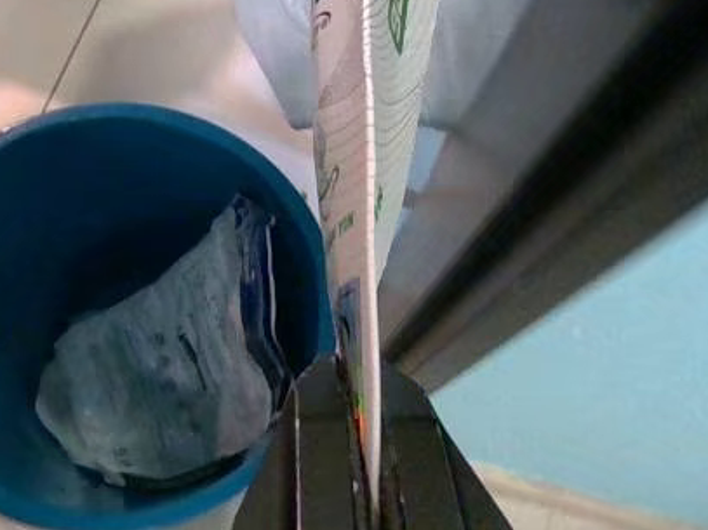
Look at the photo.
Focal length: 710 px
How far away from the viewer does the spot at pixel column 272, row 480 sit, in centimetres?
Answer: About 7.7 cm from the camera.
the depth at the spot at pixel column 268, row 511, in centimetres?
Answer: Looks like 7.4 cm.
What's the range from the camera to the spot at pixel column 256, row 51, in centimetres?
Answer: About 64.1 cm.
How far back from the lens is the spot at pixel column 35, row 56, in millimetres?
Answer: Maybe 841 mm.
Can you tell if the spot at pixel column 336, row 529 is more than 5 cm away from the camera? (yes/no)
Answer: Yes.
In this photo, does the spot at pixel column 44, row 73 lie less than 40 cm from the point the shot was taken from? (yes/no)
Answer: No.
